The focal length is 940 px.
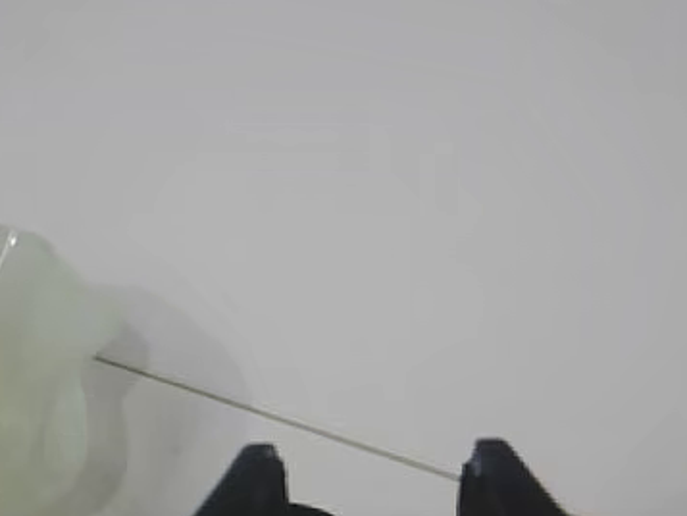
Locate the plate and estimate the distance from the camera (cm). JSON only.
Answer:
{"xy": [10, 368], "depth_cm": 39.8}

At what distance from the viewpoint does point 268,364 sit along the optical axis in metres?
0.414

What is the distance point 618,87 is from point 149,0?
369mm

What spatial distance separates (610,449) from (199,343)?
184 millimetres

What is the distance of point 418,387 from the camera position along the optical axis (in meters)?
0.397

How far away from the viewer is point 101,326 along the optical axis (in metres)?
0.367

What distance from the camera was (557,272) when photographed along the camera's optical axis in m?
0.452

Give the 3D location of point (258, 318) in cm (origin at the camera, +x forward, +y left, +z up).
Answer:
(43.8, 3.9, -2.8)

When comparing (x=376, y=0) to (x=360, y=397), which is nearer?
(x=360, y=397)

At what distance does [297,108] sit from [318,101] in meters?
0.015

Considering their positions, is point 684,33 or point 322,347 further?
point 684,33

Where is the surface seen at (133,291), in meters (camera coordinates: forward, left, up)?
(0.459, 0.101, -0.016)

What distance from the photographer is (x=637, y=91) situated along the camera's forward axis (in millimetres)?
588

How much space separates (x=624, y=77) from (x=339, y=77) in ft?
0.604

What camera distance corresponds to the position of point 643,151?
53.3 centimetres

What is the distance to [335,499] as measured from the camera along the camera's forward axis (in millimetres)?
354

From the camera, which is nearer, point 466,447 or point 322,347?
point 466,447

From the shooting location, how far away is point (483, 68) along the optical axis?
0.625 m
